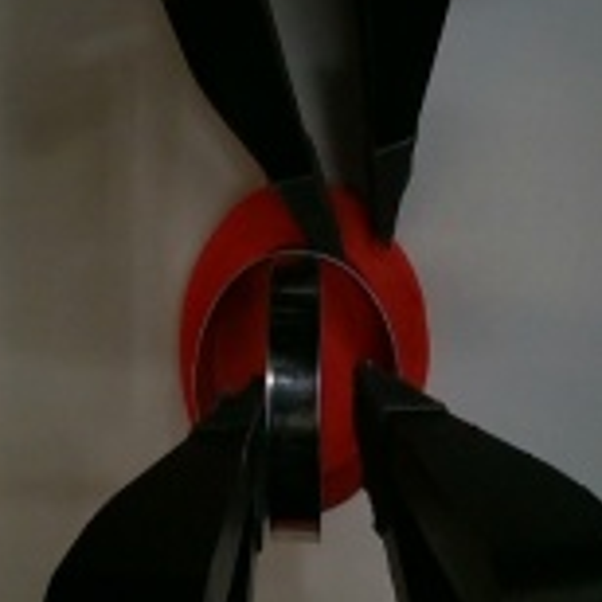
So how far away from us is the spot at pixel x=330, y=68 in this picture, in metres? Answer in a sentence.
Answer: From the lens, the spot at pixel x=330, y=68 is about 0.201 metres away.
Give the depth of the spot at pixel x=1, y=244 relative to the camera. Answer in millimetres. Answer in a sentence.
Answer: The distance from the camera to the spot at pixel x=1, y=244 is 204 millimetres.
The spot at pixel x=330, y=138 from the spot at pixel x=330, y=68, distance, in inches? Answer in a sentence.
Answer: Measured in 3D, the distance from the spot at pixel x=330, y=138 to the spot at pixel x=330, y=68 is 0.7 inches.
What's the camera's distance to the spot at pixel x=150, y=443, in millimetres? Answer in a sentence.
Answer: From the viewpoint of this photo, the spot at pixel x=150, y=443 is 206 millimetres away.
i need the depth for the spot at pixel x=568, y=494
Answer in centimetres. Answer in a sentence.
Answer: The range from the camera to the spot at pixel x=568, y=494 is 8.5 centimetres.
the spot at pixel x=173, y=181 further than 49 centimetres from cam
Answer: no
